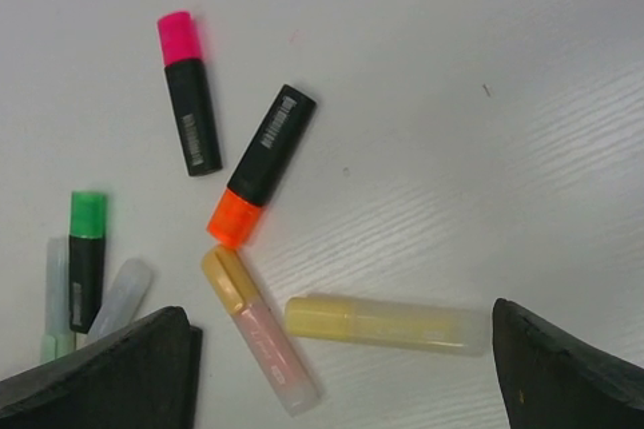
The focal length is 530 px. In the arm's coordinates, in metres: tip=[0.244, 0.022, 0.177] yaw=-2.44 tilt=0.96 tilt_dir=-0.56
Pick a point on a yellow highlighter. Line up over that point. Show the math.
Yellow highlighter: at (450, 330)
Spot straight below the gripper: (459, 285)
Error right in the image ~ -0.003 m
Error up in the image ~ -0.024 m
Image right, in the arm's axes = (cos(yaw), sin(yaw)) = (cos(-2.44), sin(-2.44)) = (-0.764, -0.645)
Image up, in the arm's axes = (-sin(yaw), cos(yaw)) = (0.645, -0.764)
Move = error right * image right + error up * image up = -0.003 * (-0.764, -0.645) + (-0.024) * (0.645, -0.764) = (-0.013, 0.020) m
Target = tip + move = (0.244, 0.022) + (-0.013, 0.020) = (0.231, 0.042) m
Distance to move = sqrt((-0.013)**2 + 0.020**2) = 0.024 m
Lined up before the move (within 0.02 m)? 0.024 >= 0.02, so no
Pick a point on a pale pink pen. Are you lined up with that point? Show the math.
Pale pink pen: at (227, 275)
Spot straight below the gripper: (459, 285)
Error right in the image ~ -0.142 m
Error up in the image ~ 0.005 m
Image right, in the arm's axes = (cos(yaw), sin(yaw)) = (cos(-2.44), sin(-2.44)) = (-0.764, -0.645)
Image up, in the arm's axes = (-sin(yaw), cos(yaw)) = (0.645, -0.764)
Move = error right * image right + error up * image up = -0.142 * (-0.764, -0.645) + 0.005 * (0.645, -0.764) = (0.112, 0.088) m
Target = tip + move = (0.244, 0.022) + (0.112, 0.088) = (0.356, 0.110) m
Distance to move = sqrt(0.112**2 + 0.088**2) = 0.142 m
Lined up (within 0.02 m)? 0.142 >= 0.02, so no
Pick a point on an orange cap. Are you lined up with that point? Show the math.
Orange cap: at (230, 226)
Spot straight below the gripper: (459, 285)
Error right in the image ~ -0.139 m
Error up in the image ~ 0.037 m
Image right, in the arm's axes = (cos(yaw), sin(yaw)) = (cos(-2.44), sin(-2.44)) = (-0.764, -0.645)
Image up, in the arm's axes = (-sin(yaw), cos(yaw)) = (0.645, -0.764)
Move = error right * image right + error up * image up = -0.139 * (-0.764, -0.645) + 0.037 * (0.645, -0.764) = (0.130, 0.061) m
Target = tip + move = (0.244, 0.022) + (0.130, 0.061) = (0.374, 0.083) m
Distance to move = sqrt(0.130**2 + 0.061**2) = 0.144 m
Lined up (within 0.02 m)? 0.144 >= 0.02, so no
